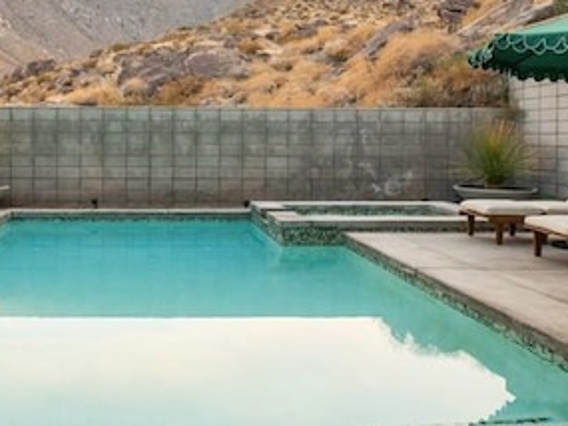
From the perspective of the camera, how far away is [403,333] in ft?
14.7

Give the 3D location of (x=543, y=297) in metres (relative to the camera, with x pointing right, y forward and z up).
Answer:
(1.33, 4.61, -0.43)

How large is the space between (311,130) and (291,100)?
330 inches

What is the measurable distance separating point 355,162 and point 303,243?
10.1 ft

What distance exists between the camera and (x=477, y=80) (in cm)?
1174

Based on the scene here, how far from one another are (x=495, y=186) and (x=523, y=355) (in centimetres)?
608

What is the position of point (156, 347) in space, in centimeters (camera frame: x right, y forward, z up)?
(-63, 407, -65)

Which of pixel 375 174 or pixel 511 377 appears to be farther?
pixel 375 174

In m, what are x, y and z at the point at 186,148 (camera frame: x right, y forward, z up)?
(-1.18, 9.99, 0.79)

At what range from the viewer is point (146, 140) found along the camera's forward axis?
9904 mm

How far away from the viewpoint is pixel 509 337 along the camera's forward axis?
4.13 meters

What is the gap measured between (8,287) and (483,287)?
119 inches

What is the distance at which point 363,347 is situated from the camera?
4213 mm

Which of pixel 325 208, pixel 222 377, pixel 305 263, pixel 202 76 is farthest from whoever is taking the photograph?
pixel 202 76

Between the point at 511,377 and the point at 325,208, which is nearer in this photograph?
the point at 511,377

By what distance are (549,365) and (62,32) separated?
134ft

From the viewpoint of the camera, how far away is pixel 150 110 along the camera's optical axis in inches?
389

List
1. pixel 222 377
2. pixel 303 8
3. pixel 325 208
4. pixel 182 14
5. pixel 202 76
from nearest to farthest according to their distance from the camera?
pixel 222 377, pixel 325 208, pixel 202 76, pixel 303 8, pixel 182 14

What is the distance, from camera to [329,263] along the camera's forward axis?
6.61 m

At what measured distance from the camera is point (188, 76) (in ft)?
68.5

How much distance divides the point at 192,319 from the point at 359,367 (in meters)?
1.21

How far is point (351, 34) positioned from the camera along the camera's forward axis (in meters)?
22.9

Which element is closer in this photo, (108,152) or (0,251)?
(0,251)
